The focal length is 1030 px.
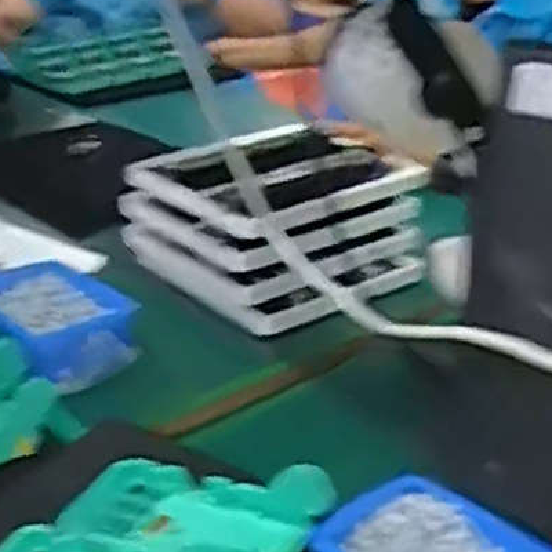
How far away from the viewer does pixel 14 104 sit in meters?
1.672

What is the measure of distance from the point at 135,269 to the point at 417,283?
0.307 meters

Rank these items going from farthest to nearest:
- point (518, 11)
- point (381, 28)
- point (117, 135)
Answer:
point (117, 135)
point (518, 11)
point (381, 28)

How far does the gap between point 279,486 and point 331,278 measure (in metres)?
0.375

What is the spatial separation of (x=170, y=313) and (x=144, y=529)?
10.76 inches

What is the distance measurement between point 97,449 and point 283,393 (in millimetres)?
175

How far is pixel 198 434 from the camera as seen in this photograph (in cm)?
82.8

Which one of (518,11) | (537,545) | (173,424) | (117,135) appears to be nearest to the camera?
(537,545)

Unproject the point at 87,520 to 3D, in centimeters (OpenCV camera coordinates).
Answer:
(-12.7, 16.6, 70.0)

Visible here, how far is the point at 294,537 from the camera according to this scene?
0.652 metres

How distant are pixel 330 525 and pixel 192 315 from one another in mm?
347

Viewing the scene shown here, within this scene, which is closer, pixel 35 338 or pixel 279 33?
pixel 35 338

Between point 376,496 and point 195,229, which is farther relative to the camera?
point 195,229

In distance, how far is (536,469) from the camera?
0.591 m

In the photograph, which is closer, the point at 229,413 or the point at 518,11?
the point at 229,413

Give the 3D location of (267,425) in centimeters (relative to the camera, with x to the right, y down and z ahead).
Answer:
(-0.7, 12.2, 83.4)

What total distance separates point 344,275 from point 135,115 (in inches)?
36.29

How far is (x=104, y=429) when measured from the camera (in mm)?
799

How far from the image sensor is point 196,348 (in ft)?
3.022

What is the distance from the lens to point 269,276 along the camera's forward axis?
0.966 meters

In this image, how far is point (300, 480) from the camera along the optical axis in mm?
656

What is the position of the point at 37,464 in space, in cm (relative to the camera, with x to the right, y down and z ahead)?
(-17.7, 14.1, 77.8)

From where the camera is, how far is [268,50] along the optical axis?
1.969m
